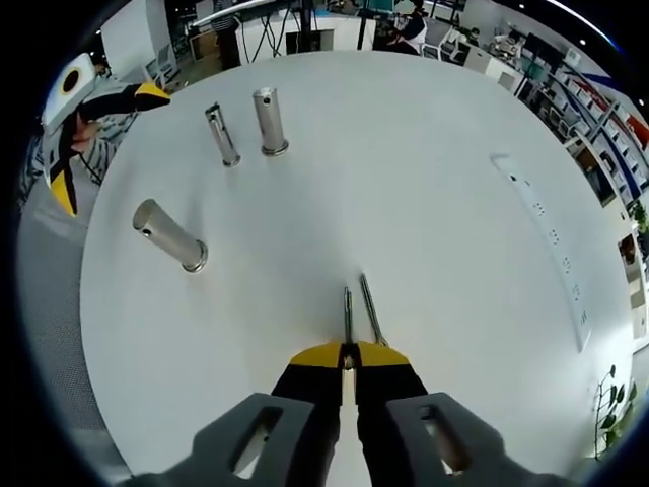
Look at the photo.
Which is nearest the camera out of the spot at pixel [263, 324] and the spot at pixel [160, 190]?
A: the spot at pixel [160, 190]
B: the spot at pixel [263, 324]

B: the spot at pixel [263, 324]

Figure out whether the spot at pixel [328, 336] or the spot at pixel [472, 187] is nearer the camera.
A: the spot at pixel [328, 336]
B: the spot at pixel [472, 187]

A: the spot at pixel [328, 336]

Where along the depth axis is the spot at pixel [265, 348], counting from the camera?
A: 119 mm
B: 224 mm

A: 119 mm

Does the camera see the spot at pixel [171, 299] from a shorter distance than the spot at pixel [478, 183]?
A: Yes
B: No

A: Yes

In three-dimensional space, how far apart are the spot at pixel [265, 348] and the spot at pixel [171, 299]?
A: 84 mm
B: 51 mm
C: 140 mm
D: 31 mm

A: 84 mm

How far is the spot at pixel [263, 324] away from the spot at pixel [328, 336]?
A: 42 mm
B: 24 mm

A: 42 mm

